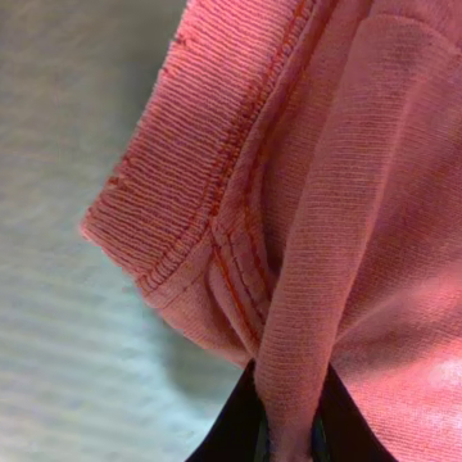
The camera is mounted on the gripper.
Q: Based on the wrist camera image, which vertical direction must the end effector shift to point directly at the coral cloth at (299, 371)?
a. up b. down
a. up
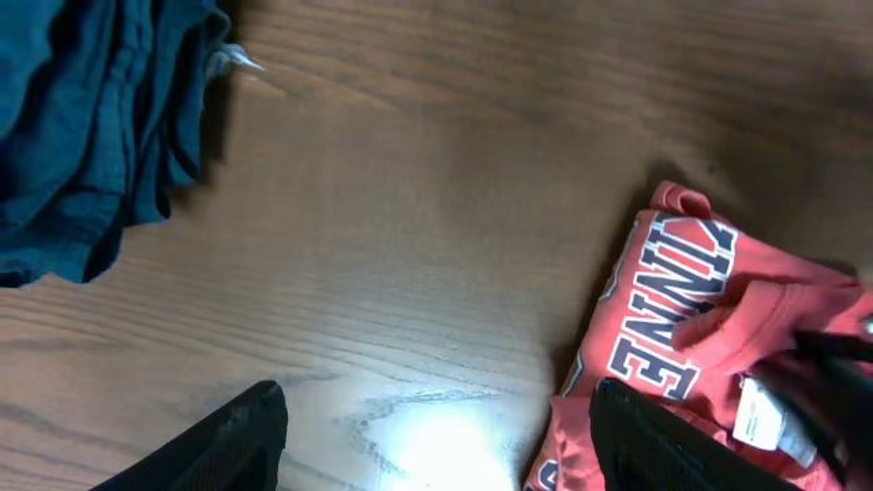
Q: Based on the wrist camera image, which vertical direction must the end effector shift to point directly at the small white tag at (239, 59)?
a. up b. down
a. up
